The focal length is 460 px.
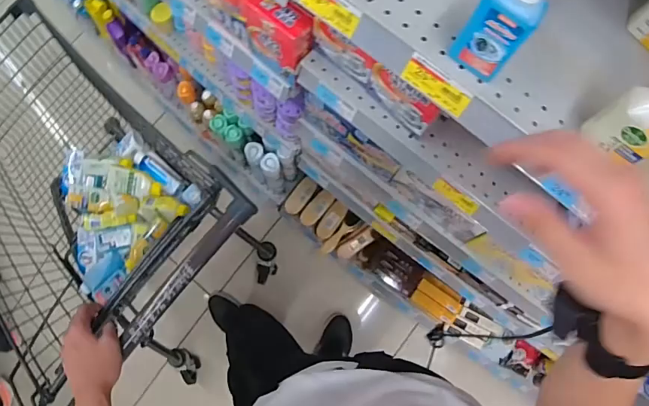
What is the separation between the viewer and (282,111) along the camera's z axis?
1.05m

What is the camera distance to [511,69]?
1.528ft

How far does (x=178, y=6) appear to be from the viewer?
0.88m

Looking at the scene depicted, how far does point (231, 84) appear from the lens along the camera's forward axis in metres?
1.12

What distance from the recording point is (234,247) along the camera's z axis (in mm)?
1534

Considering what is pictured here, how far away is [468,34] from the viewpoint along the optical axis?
41.4cm

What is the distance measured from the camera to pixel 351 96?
722mm

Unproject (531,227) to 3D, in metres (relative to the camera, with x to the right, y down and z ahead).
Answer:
(0.125, 0.017, 0.262)

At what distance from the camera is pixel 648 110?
0.34 meters

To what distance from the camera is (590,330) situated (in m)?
0.32

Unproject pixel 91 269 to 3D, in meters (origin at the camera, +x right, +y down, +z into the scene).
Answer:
(-0.608, 0.179, 1.077)

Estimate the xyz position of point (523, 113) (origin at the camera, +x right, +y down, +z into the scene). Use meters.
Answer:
(0.212, -0.095, 0.455)
